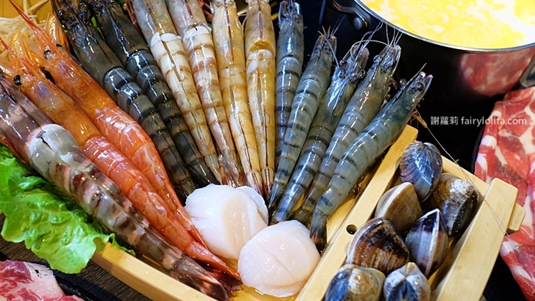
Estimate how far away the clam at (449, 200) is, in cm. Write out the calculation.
Edges: (476, 188), (448, 235)
Real size: about 3.5 cm
Apparent size = sqrt((476 - 448)^2 + (235 - 188)^2) = 55 px
Focal length: about 630 px
Distance from the camera = focal length * real size / apparent size = 630 * 3.5 / 55 = 40.1 cm
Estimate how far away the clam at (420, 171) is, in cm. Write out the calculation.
Edges: (420, 141), (420, 201)
Real size: about 3.8 cm
Apparent size = 201 - 141 = 60 px
Distance from the camera = focal length * real size / apparent size = 630 * 3.8 / 60 = 39.9 cm
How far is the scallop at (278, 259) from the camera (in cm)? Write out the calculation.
Edges: (238, 259), (319, 259)
Real size: about 4.9 cm
Apparent size = 319 - 238 = 81 px
Distance from the camera = focal length * real size / apparent size = 630 * 4.9 / 81 = 38.1 cm
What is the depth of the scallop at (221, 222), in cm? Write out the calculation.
Edges: (186, 210), (267, 210)
Real size: about 5.1 cm
Apparent size = 267 - 186 = 81 px
Distance from the camera = focal length * real size / apparent size = 630 * 5.1 / 81 = 39.7 cm
